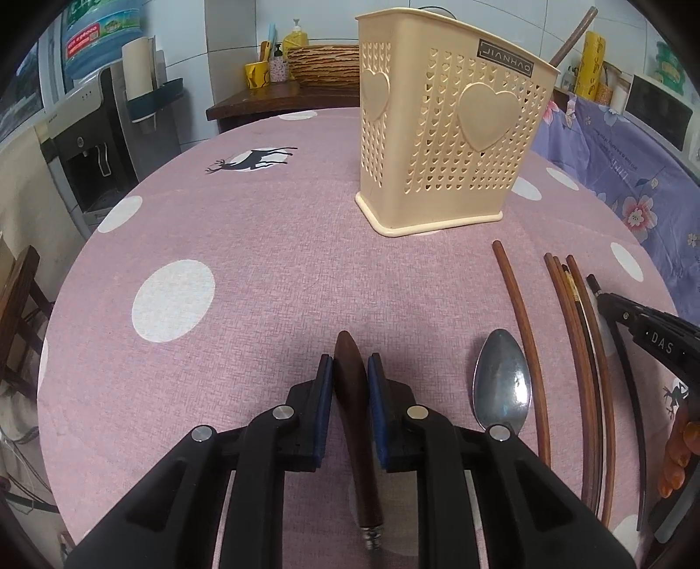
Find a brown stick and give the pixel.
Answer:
(573, 32)

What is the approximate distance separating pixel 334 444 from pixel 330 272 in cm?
10.1

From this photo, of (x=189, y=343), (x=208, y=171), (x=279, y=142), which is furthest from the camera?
(x=279, y=142)

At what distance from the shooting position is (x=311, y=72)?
0.521 m

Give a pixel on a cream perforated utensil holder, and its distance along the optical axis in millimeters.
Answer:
[446, 145], 139 millimeters

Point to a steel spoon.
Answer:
(502, 385)

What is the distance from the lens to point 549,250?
7.63 inches

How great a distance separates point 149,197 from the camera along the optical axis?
0.233m

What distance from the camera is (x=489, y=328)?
14.4cm

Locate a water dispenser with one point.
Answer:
[88, 145]

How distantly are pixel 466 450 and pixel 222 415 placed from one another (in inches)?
4.22

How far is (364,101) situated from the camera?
0.473ft

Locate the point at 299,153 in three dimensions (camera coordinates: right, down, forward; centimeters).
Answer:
(-6.0, -16.2, 27.8)

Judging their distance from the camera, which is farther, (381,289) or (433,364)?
(381,289)

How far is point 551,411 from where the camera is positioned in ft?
0.359

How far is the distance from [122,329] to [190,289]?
0.200 feet

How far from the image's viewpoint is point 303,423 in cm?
7.4

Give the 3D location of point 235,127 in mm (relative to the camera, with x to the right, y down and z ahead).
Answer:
(-341, -491, 629)

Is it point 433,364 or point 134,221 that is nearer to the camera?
point 433,364

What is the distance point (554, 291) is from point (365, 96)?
196mm

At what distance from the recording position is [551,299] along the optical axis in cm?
15.9
